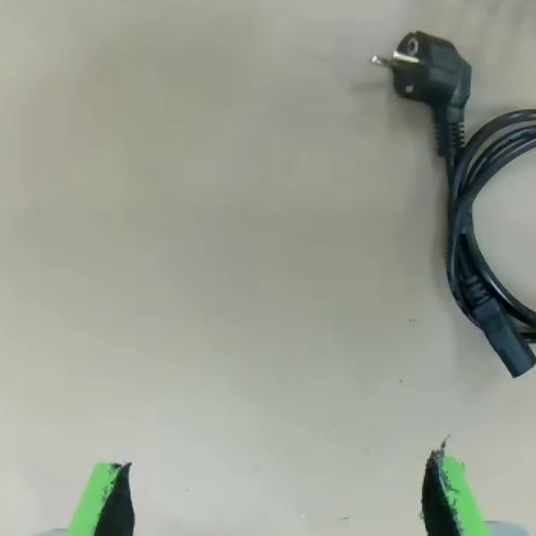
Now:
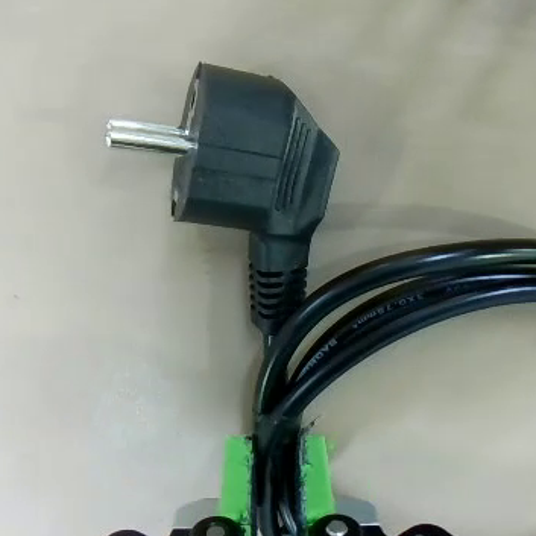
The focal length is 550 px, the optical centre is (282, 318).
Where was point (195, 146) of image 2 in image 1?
[421, 63]
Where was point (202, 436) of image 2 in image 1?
[410, 229]
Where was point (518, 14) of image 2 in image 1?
[518, 17]
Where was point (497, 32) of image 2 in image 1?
[511, 26]
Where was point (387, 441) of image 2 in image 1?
[501, 224]
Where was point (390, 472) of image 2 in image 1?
[506, 244]
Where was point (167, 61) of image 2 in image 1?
[376, 38]
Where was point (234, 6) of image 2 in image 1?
[402, 16]
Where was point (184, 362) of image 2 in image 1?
[399, 184]
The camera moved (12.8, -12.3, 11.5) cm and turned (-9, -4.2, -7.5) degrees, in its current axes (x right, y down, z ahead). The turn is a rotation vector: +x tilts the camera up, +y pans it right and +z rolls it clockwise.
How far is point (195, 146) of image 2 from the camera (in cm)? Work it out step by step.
Same point in image 1: (421, 63)
Lens distortion: too large to triangulate
Estimated depth ≈ 11.3 cm
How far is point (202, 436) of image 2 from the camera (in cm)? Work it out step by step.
Same point in image 1: (410, 229)
Lens distortion: small
With the camera's turn undone = (410, 229) rotated by (9, 4.2, 7.5) degrees = (476, 156)
Parallax in y = 156 - 436 = -280 px
Pixels from centre = 156 - 318 = -162 px
Depth = (focal length × move down - pixels from centre × move ahead) / parallax = (550 × (-12.3) - (-162) × 11.5) / (-280) = (-6765 - (-1863)) / (-280) = -4902 / (-280) = 17.5 cm
